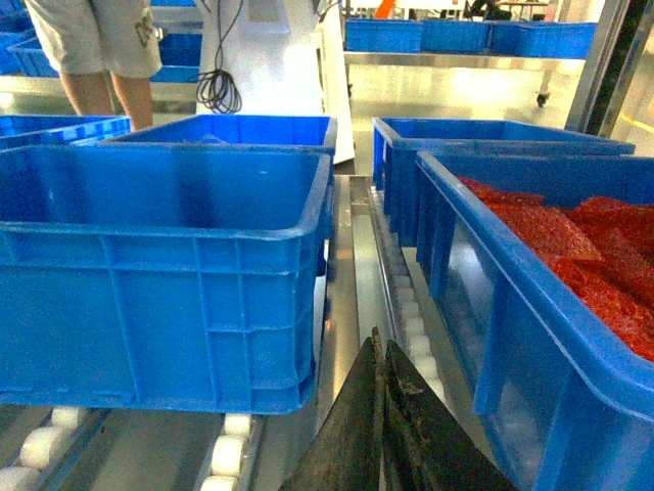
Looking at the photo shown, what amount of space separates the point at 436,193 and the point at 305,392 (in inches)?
11.00

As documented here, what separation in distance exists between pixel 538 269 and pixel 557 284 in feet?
0.06

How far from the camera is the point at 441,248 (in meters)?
0.48

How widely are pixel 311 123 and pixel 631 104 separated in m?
0.69

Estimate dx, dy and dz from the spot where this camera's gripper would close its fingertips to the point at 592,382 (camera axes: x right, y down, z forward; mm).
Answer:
(98, 31, 68)

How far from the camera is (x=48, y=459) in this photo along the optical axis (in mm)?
319

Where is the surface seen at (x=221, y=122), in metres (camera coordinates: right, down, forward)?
(-0.283, -0.328, 1.031)

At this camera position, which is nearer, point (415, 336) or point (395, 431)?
point (395, 431)

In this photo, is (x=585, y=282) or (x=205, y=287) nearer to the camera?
(x=205, y=287)

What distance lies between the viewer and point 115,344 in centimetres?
31.8

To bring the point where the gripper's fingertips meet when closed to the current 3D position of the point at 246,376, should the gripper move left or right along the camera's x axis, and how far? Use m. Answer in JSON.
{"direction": "left", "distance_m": 0.078}

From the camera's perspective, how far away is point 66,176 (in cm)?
60.8

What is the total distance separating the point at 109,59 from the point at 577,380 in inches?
67.45

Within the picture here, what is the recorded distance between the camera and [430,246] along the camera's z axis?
21.22 inches

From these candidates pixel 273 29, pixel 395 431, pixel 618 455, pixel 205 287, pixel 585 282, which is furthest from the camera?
pixel 273 29

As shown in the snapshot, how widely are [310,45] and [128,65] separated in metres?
0.71

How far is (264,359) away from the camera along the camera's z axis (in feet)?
1.06

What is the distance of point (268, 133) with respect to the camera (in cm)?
104.2

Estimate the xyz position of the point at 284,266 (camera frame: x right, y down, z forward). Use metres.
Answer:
(-0.034, 0.010, 0.286)

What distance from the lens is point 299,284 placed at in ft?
1.00

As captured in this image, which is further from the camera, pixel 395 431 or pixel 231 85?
pixel 231 85

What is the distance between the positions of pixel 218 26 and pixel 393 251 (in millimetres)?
995

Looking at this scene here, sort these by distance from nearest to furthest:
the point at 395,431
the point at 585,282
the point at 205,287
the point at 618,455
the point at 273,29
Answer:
the point at 395,431 < the point at 618,455 < the point at 205,287 < the point at 585,282 < the point at 273,29

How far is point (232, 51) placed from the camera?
1.25 m

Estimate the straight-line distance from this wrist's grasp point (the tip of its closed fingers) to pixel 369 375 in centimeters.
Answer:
1.7

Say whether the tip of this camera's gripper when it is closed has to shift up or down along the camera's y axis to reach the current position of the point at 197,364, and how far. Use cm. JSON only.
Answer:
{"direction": "down", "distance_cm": 6.6}

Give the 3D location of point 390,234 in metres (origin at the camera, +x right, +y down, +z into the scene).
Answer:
(0.099, -0.031, 0.714)
